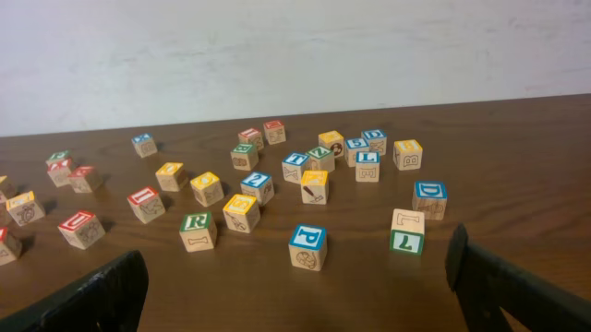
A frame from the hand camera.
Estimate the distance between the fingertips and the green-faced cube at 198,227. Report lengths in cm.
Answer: About 24.4 cm
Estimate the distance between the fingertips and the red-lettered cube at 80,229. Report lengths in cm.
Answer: About 34.5 cm
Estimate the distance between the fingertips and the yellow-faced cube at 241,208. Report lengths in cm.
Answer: About 24.5 cm
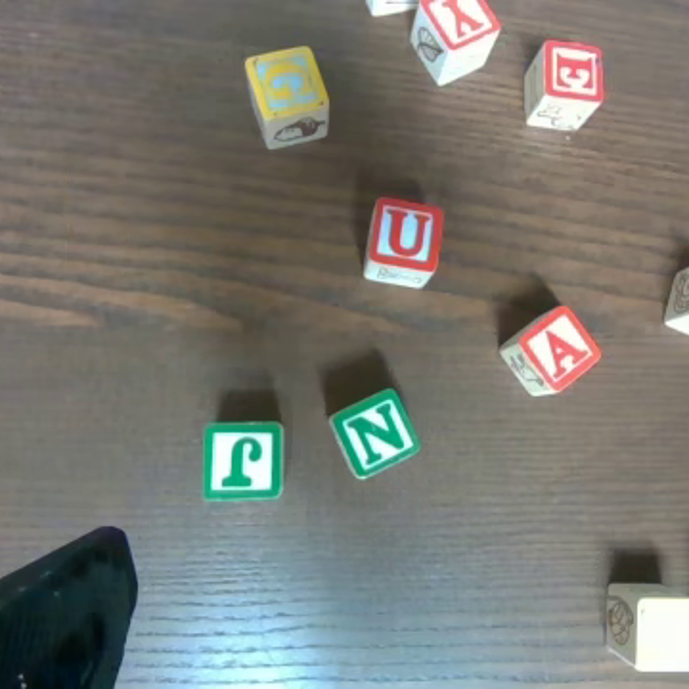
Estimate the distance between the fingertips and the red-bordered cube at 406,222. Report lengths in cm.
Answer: About 20.1 cm
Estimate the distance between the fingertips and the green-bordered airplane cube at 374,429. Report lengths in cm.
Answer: About 16.6 cm
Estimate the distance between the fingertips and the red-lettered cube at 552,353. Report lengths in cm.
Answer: About 19.4 cm
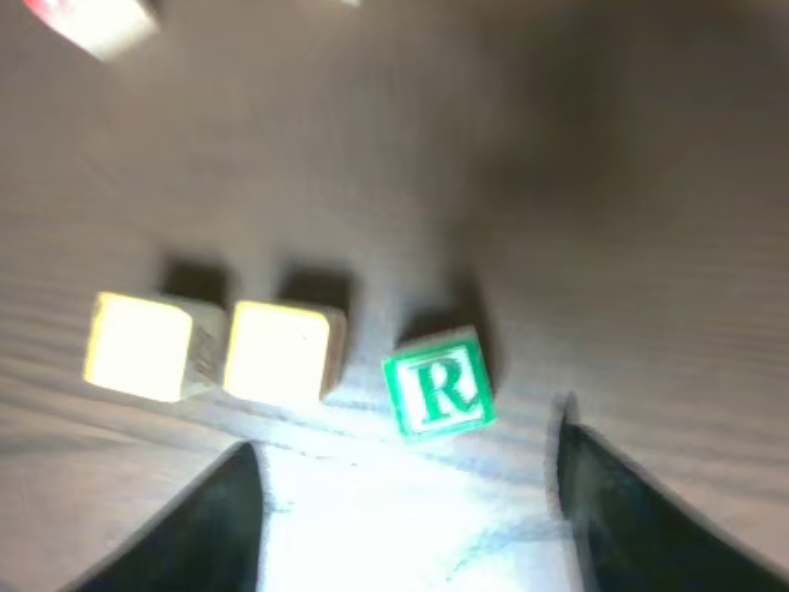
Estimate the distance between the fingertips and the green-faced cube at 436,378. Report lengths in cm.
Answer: About 7.6 cm
